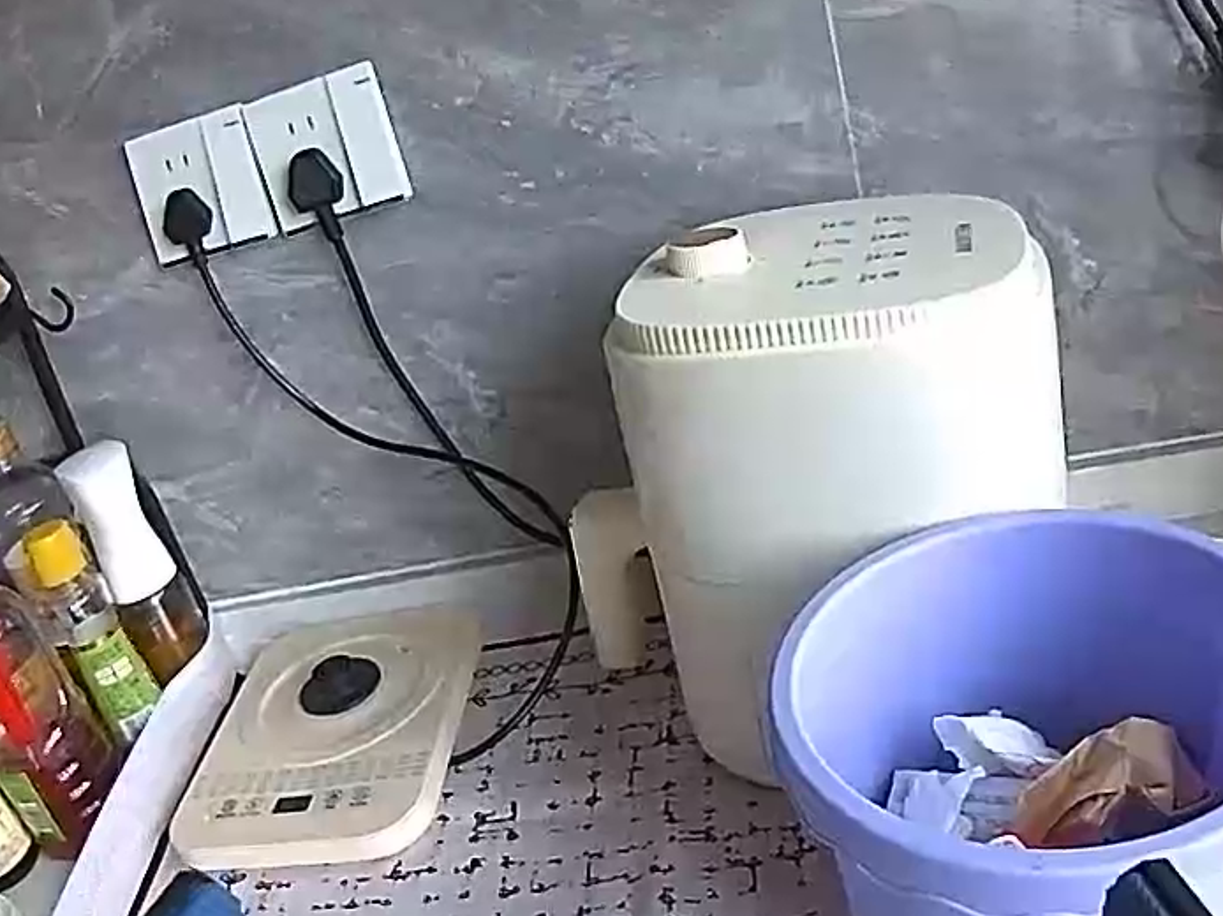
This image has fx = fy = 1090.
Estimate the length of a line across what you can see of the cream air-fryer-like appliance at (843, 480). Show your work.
Actual size: about 19.5 cm
Edge pixels: (641, 524), (1065, 432)
Size in the image = sqrt((1065 - 641)^2 + (524 - 432)^2) = 434 px
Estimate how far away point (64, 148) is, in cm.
58.5
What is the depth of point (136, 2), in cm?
54.0
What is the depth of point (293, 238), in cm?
62.2
